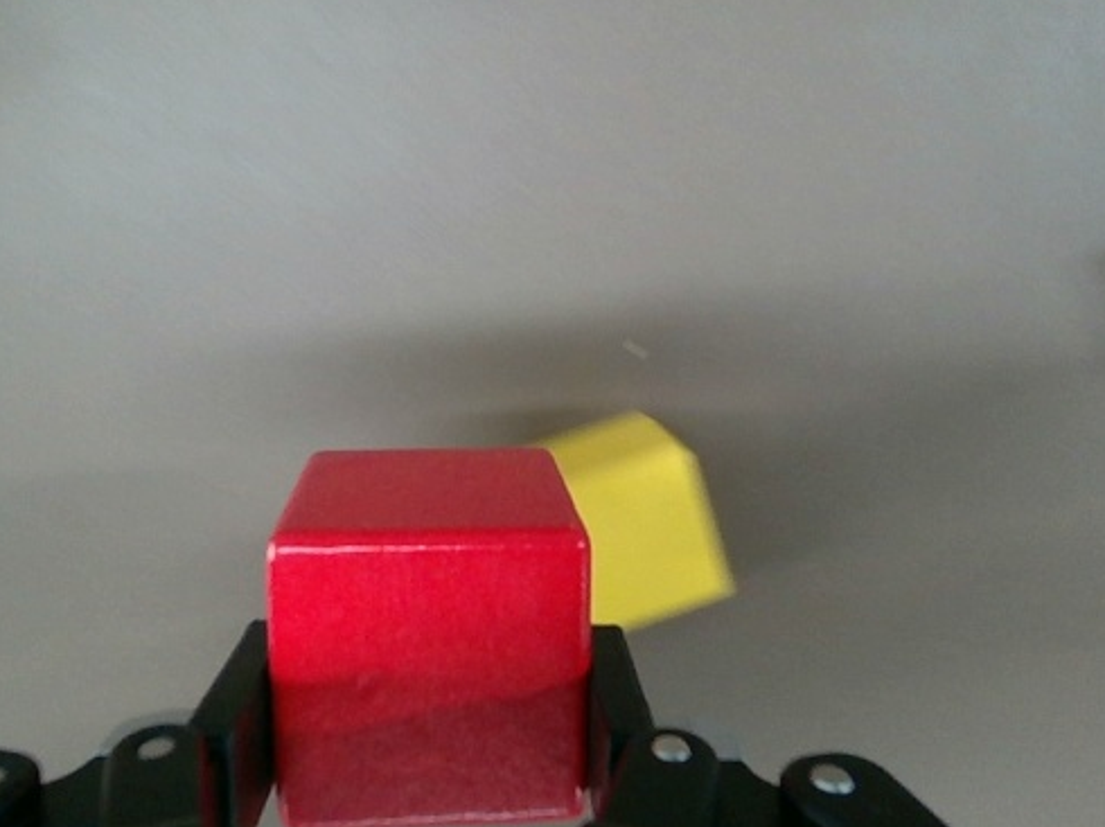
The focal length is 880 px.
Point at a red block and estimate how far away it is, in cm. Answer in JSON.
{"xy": [429, 634], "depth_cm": 13.5}
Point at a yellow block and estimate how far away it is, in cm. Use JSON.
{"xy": [634, 481], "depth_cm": 25.4}
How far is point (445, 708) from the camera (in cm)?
13.6
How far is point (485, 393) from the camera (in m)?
0.299
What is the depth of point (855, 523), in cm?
31.5
